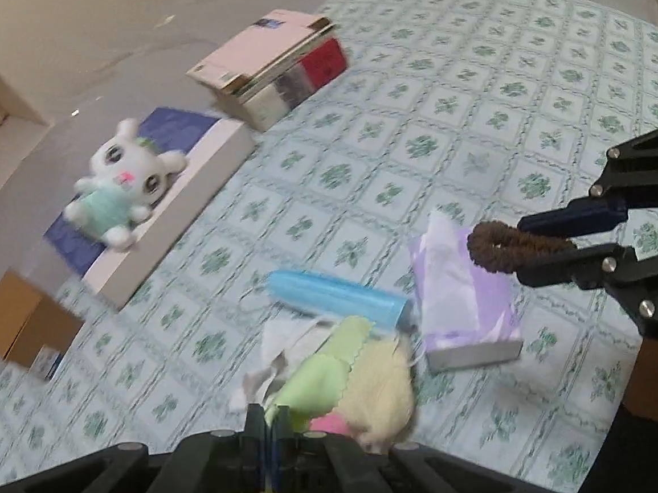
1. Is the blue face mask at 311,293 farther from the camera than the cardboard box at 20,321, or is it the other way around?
The cardboard box
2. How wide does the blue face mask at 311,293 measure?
4 centimetres
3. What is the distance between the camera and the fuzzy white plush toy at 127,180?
57 centimetres
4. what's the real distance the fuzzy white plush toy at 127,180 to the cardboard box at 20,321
27 centimetres
